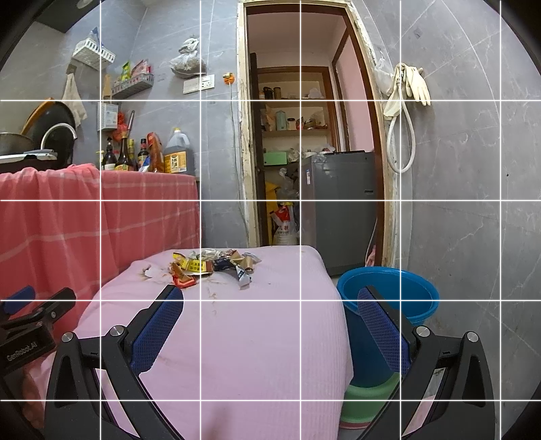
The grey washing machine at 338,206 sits 1.29 meters from the camera.
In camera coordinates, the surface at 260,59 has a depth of 1.84 meters.
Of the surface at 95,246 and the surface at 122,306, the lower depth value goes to the surface at 122,306.
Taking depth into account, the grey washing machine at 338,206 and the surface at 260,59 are 1.96 meters apart.
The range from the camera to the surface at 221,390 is 0.14 meters.
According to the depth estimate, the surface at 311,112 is 2.07 meters from the camera.
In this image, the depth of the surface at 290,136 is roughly 2.11 meters.
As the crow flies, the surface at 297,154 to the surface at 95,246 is 1.97 meters.
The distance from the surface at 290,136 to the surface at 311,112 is 0.40 meters.
